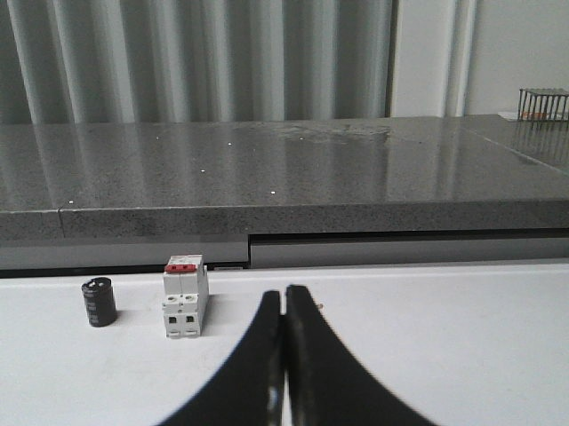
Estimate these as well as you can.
### How long would a straight line from the spot at pixel column 555, row 332 to the spot at pixel column 113, row 35 be, in m?
0.971 meters

### what depth is the spot at pixel column 115, row 39 at
Report lengths in m.
0.972 meters

### What's the z-distance of the spot at pixel column 113, row 35 from the camera, in m?
0.971 meters

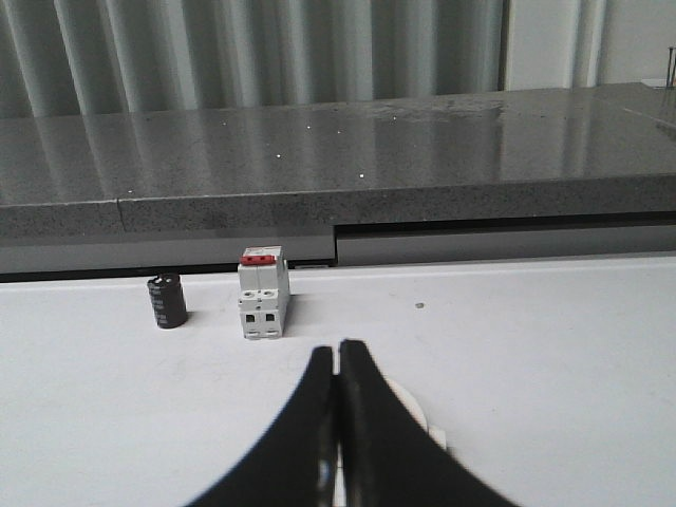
### How long would a straight line from the spot at pixel column 351, row 288 to the spot at pixel column 614, row 239 be, in m?
0.294 meters

### what depth is the spot at pixel column 614, row 239 at
Report lengths in m.
0.574 meters

### What's the z-distance of the spot at pixel column 500, row 489 from the camera, in m?
0.315 meters

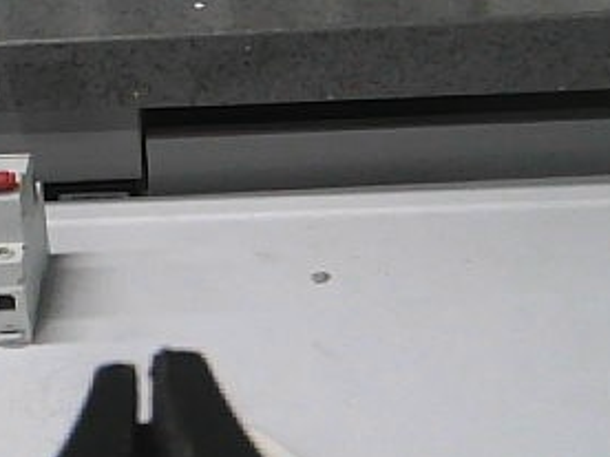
### How long would a straight line from the spot at pixel column 292, row 153 to the spot at pixel column 9, row 239 be, in m?
0.184 meters

### what depth is the spot at pixel column 593, row 87 at
Report lengths in m.
0.571 meters

### What's the z-distance of the spot at pixel column 436, row 133 from the camera, in m?
0.592 meters

